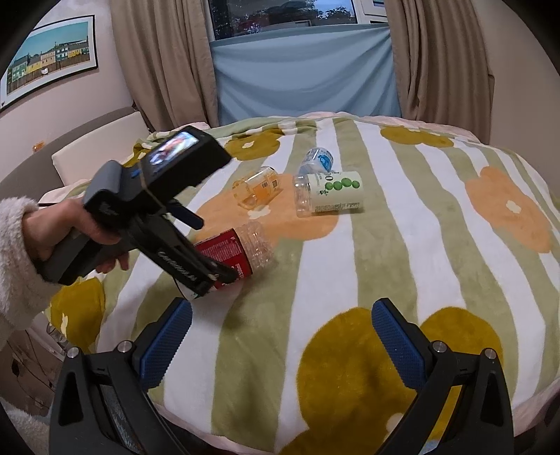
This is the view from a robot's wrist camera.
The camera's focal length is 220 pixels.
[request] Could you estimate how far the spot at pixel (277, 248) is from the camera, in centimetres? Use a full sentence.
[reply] From the lens, the spot at pixel (277, 248) is about 30 cm away.
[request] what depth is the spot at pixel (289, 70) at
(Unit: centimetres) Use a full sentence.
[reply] The spot at pixel (289, 70) has a depth from the camera of 92 cm.
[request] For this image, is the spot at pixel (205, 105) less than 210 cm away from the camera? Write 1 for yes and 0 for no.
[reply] 1
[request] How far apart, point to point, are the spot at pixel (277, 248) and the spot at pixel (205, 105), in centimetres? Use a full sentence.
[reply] A straight line from the spot at pixel (277, 248) to the spot at pixel (205, 105) would be 115 cm long.
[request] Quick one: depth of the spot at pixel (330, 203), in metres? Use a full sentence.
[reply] From the viewpoint of this photo, the spot at pixel (330, 203) is 0.32 m away.
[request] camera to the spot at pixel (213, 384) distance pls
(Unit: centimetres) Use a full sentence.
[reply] The range from the camera to the spot at pixel (213, 384) is 17 cm.
